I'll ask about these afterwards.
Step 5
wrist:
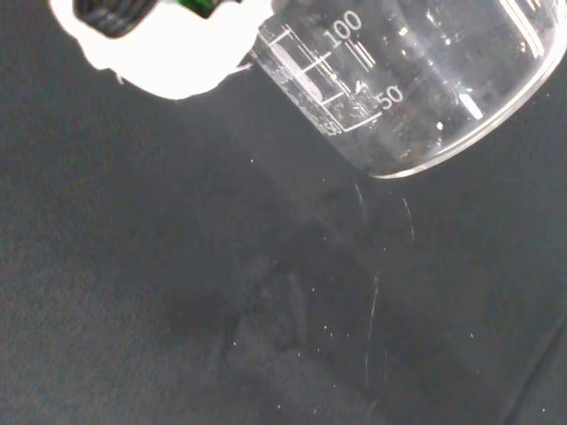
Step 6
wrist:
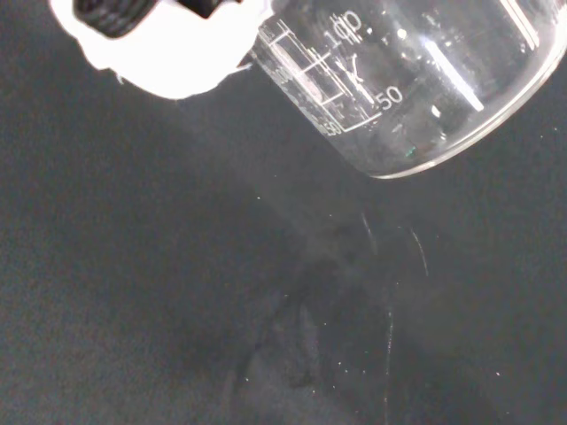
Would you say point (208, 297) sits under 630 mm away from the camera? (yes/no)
yes
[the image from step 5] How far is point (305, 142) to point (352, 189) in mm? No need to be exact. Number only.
41
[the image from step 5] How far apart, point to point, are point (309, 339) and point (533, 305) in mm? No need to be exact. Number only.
182
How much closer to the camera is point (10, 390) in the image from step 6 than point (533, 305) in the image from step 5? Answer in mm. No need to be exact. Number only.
142
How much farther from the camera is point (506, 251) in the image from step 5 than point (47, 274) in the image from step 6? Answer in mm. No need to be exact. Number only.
118
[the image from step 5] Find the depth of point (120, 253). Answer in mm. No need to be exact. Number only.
259
